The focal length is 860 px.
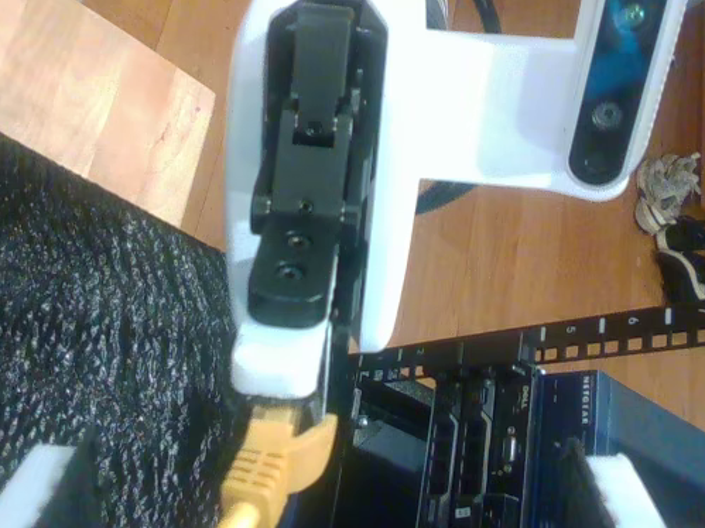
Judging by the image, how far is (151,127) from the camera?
73.4 centimetres

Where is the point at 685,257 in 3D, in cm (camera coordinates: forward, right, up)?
(303.9, 115.9, 2.3)

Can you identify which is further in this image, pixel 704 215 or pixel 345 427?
pixel 704 215

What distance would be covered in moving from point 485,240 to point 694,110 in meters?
1.467

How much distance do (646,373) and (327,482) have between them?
223.4 cm

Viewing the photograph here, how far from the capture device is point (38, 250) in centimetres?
52.8

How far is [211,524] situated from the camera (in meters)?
0.589

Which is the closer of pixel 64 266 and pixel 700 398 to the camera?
pixel 64 266

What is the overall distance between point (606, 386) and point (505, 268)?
184.6cm

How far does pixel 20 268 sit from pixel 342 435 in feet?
0.939

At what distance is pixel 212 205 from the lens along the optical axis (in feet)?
5.764

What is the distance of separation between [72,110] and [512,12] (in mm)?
2163

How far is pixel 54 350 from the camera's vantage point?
52.6 cm

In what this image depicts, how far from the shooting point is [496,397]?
1.962ft

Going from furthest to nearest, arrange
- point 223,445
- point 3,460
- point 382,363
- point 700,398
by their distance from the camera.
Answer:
point 700,398 → point 382,363 → point 223,445 → point 3,460

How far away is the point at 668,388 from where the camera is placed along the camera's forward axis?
9.120ft

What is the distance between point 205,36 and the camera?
189.6 cm

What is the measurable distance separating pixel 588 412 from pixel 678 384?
8.084 ft

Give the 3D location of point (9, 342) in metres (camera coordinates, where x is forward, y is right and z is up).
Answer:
(0.508, -0.203, -0.046)

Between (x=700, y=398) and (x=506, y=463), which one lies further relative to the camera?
(x=700, y=398)

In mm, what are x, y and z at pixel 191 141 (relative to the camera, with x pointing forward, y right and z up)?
(764, -143, 109)

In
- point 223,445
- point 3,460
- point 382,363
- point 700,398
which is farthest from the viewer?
point 700,398

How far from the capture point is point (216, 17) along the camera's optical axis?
75.82 inches
